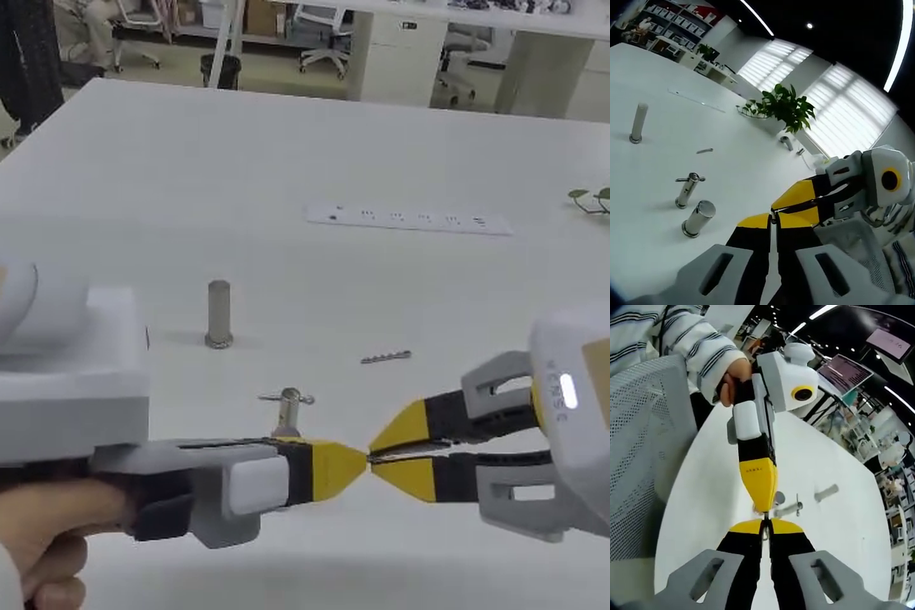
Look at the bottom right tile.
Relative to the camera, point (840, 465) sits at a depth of 507 millimetres.
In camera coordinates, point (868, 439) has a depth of 2653 millimetres.
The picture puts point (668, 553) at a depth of 112 millimetres.
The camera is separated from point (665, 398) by 150 millimetres.
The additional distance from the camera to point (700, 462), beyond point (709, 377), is 72 millimetres.
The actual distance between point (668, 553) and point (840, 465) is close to 613 millimetres.
